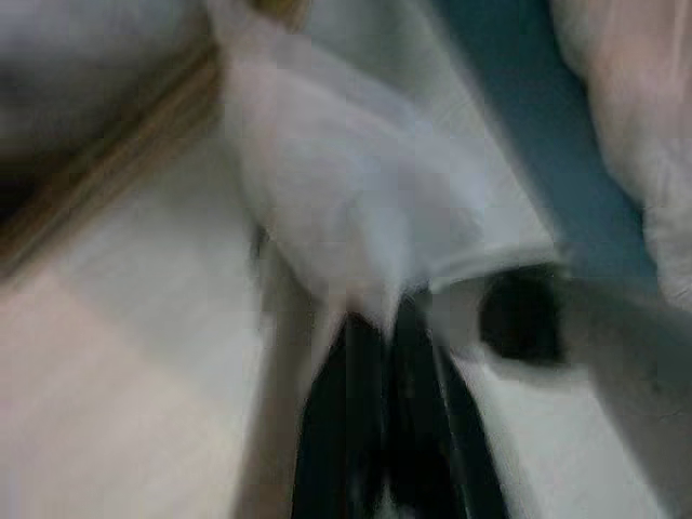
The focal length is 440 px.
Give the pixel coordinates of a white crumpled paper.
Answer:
(357,184)

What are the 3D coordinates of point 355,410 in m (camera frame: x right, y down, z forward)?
(0.001, 0.024, 0.070)

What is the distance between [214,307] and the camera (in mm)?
617

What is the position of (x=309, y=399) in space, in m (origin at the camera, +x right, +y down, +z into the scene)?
(-0.007, 0.023, 0.073)

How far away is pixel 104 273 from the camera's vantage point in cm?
57.4

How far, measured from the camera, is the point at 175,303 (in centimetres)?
60.5

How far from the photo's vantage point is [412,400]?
0.07 meters

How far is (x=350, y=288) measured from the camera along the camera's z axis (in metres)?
0.09

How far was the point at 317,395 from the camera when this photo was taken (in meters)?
0.07

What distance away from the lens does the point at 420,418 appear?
6.8 centimetres

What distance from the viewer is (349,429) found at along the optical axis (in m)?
0.07
